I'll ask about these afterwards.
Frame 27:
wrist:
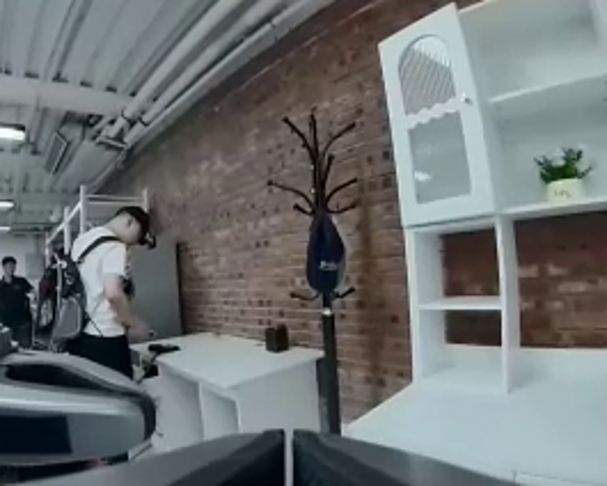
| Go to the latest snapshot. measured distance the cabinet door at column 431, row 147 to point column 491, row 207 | 26.5 centimeters. |
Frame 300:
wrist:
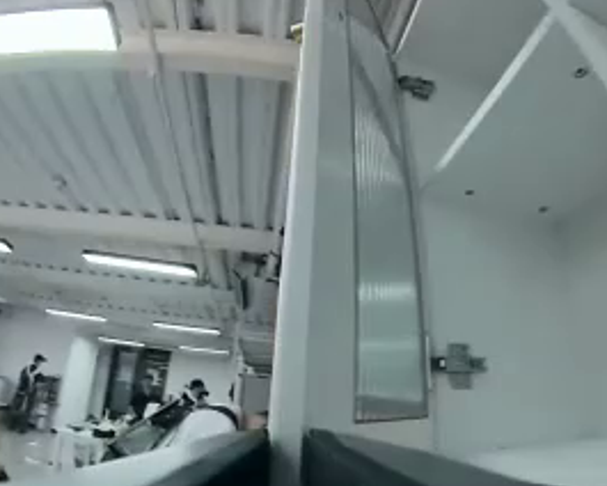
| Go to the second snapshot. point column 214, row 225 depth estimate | 332.4 centimeters. |
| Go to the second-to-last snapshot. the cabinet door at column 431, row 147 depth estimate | 102.7 centimeters. |
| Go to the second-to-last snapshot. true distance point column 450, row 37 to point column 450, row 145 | 35.0 centimeters. |
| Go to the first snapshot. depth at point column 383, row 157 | 150.9 centimeters. |
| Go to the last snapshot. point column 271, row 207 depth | 308.6 centimeters. |
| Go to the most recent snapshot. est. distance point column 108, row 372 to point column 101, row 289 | 102.5 centimeters. |
